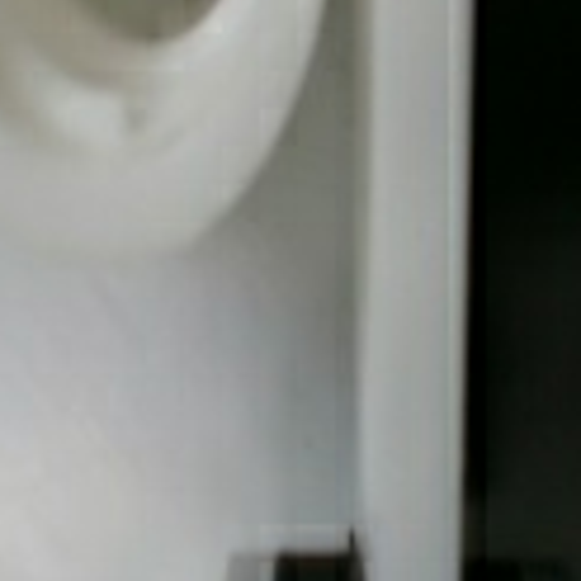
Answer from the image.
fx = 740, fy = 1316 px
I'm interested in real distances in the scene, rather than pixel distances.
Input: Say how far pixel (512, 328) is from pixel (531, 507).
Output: 0.6 in
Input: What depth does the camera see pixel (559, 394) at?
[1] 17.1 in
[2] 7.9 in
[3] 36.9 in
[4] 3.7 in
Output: [4]
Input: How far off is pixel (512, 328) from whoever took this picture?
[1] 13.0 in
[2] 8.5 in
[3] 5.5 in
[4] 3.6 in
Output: [4]
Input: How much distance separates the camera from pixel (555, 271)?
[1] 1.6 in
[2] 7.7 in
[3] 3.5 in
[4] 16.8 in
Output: [3]
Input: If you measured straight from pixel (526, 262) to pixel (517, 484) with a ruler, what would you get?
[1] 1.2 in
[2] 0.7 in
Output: [2]
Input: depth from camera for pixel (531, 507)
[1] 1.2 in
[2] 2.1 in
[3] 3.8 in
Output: [3]
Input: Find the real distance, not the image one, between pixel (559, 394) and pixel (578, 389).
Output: 0.1 in
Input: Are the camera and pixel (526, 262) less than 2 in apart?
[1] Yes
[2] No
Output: [2]
